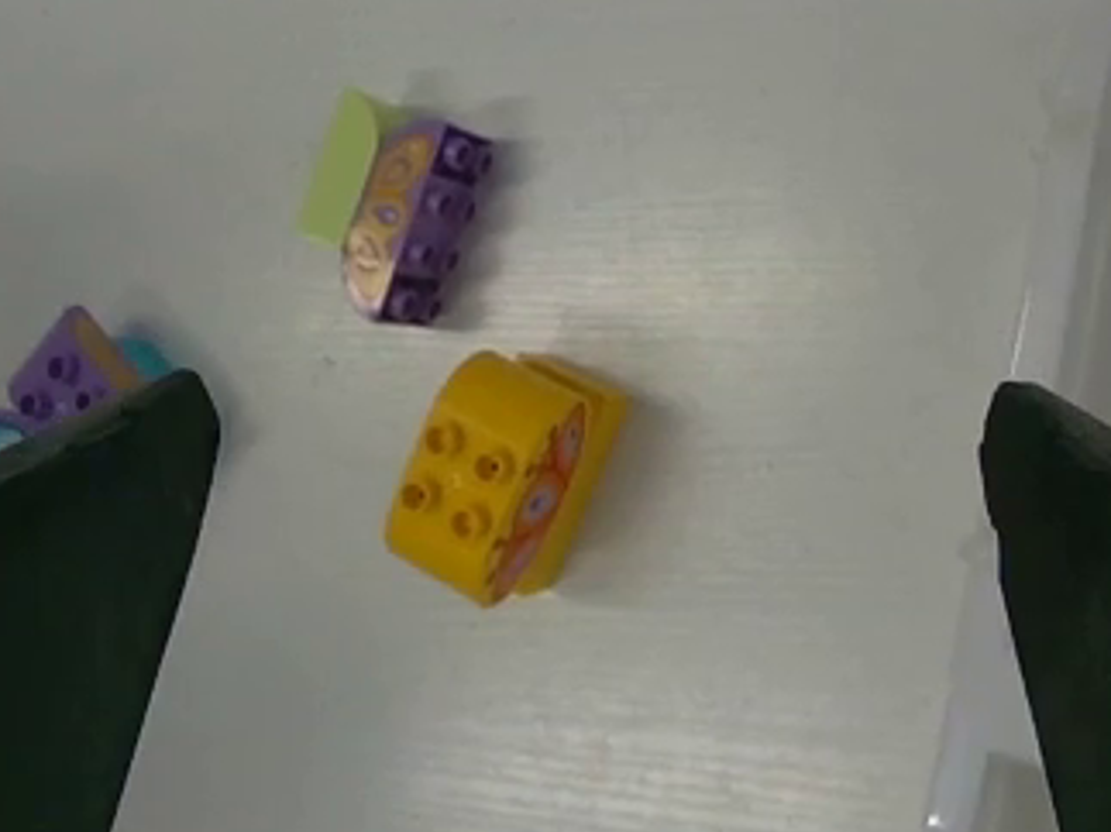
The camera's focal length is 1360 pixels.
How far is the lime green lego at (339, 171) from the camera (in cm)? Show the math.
Actual span ≈ 4.5 cm
Edge pixels: (310, 238), (372, 100)
Span in pixels = √((372 − 310)² + (238 − 100)²) = 151 px
Depth = focal length × actual span ÷ span in pixels = 1360 × 4.5 ÷ 151 = 40.5 cm
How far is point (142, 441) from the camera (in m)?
0.13
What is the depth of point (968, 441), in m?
0.36
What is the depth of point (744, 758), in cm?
37.5
